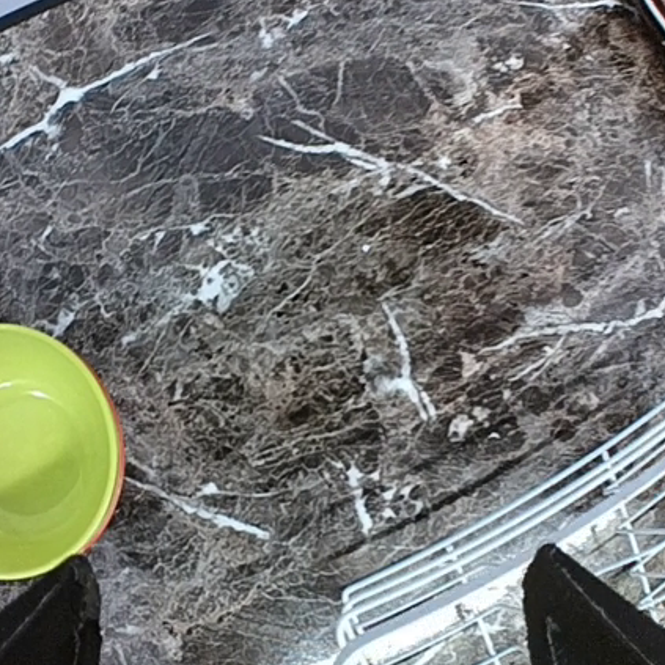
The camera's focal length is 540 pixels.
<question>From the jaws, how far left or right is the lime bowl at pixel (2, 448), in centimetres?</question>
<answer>left: 15.3 centimeters</answer>
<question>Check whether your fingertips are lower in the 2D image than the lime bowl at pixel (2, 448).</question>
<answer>yes</answer>
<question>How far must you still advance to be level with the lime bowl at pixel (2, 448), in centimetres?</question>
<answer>12.1 centimeters</answer>
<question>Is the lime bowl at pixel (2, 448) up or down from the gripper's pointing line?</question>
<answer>down</answer>
